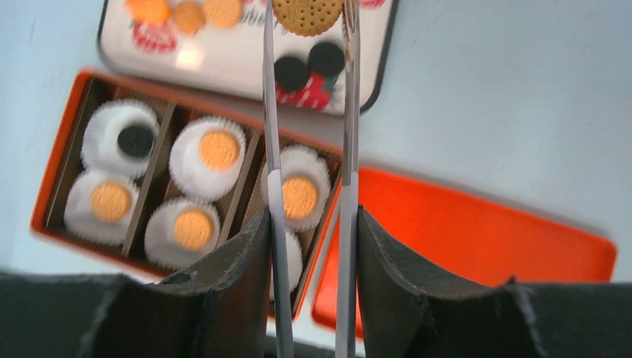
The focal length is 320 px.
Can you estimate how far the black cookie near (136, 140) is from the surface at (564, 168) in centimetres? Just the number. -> 52.3
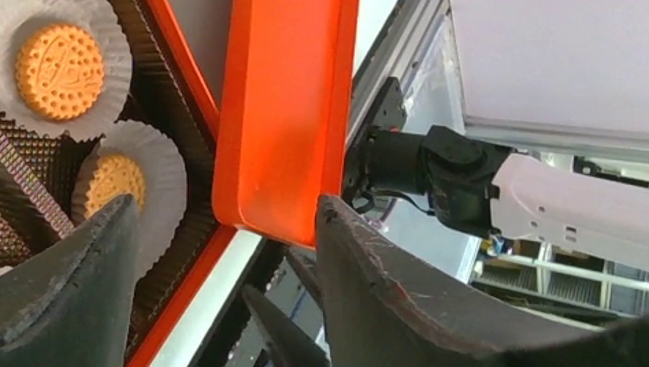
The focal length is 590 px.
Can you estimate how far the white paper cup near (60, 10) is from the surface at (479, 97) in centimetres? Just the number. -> 77.9
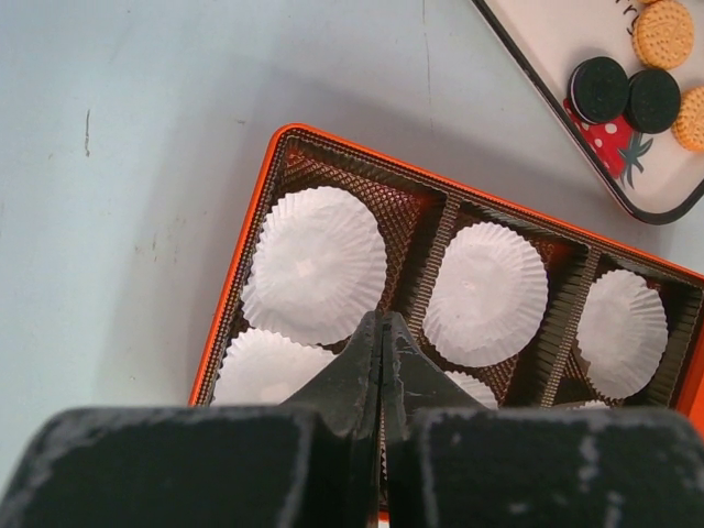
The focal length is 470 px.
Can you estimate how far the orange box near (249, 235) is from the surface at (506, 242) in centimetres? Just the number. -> 16.7
